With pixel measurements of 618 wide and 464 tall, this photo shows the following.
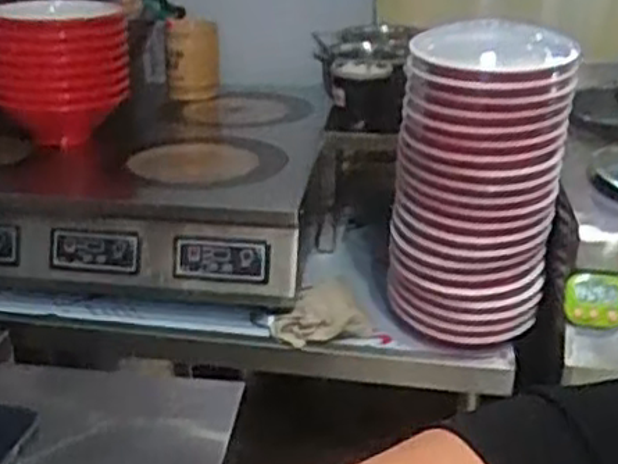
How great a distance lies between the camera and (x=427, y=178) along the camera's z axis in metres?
1.138

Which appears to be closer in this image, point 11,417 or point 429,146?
point 11,417

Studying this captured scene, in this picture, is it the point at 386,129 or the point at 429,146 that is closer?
the point at 429,146

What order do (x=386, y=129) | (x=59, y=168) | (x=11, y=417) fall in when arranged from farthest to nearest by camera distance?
(x=386, y=129)
(x=59, y=168)
(x=11, y=417)

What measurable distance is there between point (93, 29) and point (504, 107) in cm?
63.6

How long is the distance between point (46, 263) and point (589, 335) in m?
0.711

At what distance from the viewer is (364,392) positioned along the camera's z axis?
1.171 meters

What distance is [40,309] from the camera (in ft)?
4.046

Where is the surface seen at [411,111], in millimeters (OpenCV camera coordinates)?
(132, -156, 1167)

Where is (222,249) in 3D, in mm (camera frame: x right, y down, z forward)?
(-116, 23, 1195)

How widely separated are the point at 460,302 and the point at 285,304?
229 mm

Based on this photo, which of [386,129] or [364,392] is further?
[386,129]

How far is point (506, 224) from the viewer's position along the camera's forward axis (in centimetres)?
113.3

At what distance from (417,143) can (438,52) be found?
12.6 cm

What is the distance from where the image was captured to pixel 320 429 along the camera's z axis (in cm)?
116.5

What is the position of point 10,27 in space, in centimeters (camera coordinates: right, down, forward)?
(-45.8, -31.5, 133.3)

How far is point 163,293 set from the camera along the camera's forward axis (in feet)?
3.964

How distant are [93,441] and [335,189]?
1012mm

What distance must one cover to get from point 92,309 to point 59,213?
14.4 centimetres

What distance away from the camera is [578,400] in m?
0.394

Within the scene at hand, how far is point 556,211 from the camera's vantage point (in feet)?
3.774

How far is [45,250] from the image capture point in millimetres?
1217

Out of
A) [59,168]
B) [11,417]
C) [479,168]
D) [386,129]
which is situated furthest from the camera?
[386,129]
